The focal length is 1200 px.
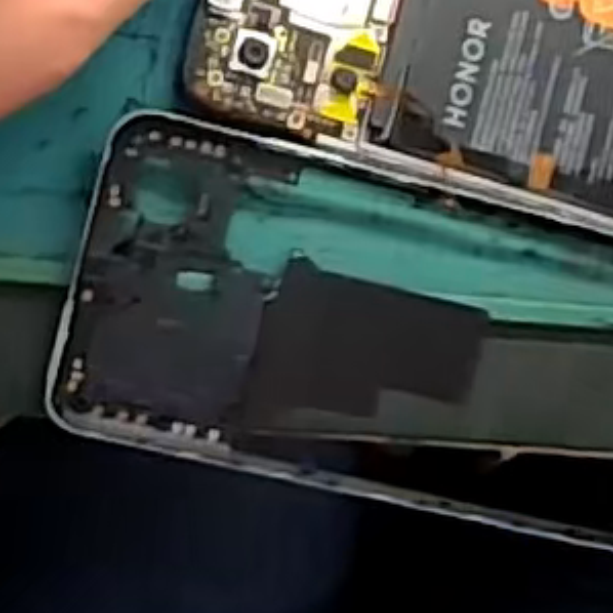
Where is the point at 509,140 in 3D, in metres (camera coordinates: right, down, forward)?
(0.050, -0.041, 0.291)

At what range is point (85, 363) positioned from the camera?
0.283 m

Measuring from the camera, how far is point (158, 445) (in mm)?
284

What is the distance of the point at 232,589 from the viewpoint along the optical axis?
1.642ft

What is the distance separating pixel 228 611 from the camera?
499 millimetres

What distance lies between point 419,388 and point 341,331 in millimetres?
25

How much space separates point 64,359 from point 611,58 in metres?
0.153

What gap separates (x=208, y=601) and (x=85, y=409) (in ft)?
0.776

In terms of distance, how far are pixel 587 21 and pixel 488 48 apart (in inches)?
1.04

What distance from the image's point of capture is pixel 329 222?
0.293 meters

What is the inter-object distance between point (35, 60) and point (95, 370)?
8.1 centimetres

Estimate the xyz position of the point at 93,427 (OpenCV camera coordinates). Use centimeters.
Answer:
(-5.0, 2.8, 28.1)

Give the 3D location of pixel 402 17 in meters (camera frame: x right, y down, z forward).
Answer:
(0.023, -0.070, 0.287)

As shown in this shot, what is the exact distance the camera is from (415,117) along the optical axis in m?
0.289

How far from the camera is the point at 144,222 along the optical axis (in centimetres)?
28.0

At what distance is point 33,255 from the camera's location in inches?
11.02

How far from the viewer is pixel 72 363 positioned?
0.282 metres

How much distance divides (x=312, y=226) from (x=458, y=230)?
1.47 inches

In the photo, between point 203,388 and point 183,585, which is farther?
point 183,585

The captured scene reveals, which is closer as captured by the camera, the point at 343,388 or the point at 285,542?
the point at 343,388

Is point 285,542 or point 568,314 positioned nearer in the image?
point 568,314
